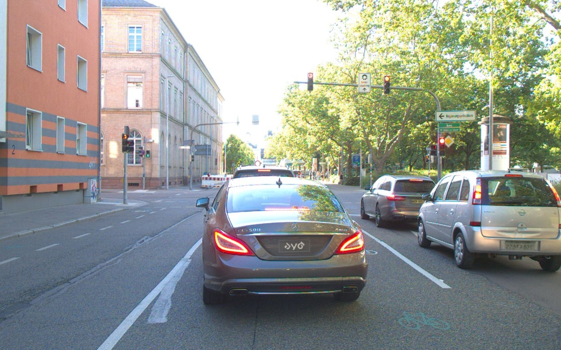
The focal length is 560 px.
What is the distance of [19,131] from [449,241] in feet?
48.4

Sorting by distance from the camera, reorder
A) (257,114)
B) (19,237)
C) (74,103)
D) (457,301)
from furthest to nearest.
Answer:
1. (257,114)
2. (74,103)
3. (19,237)
4. (457,301)

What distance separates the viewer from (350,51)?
49211mm

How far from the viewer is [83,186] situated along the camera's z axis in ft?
82.6

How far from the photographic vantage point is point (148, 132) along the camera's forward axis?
44.1m

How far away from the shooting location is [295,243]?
574 centimetres

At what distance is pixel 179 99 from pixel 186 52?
556cm

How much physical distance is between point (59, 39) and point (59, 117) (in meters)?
2.90

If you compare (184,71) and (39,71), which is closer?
(39,71)

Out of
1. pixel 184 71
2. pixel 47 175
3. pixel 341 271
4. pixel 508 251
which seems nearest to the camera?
pixel 341 271

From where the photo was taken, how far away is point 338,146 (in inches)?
2849

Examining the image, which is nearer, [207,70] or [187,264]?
[187,264]

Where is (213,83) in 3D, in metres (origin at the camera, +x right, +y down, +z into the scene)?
(-9.42, -12.34, 78.79)

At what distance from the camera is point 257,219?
18.5ft

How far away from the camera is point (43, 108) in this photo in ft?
67.4

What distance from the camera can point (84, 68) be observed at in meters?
25.5

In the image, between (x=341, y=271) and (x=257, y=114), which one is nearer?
(x=341, y=271)

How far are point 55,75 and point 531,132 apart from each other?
40423 mm

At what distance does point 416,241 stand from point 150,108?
34.8 m

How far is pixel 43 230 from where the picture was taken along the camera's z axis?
15.0m

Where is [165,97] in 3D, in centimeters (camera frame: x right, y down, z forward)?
(-959, -617, 4683)

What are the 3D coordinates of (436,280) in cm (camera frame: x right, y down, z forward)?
(225, 146, 808)

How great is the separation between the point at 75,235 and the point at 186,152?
141 feet
